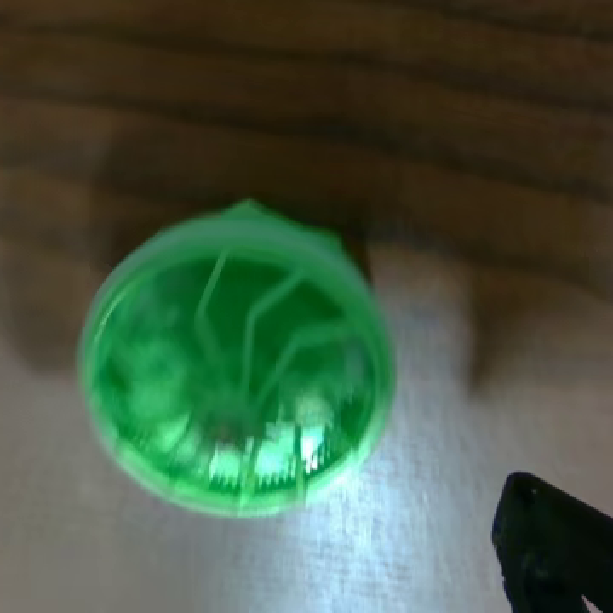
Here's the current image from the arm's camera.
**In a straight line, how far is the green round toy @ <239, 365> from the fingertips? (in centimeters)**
2.7

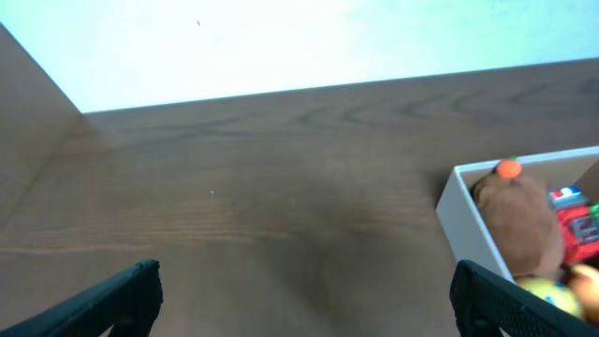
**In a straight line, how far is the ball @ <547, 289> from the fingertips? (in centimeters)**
32.8

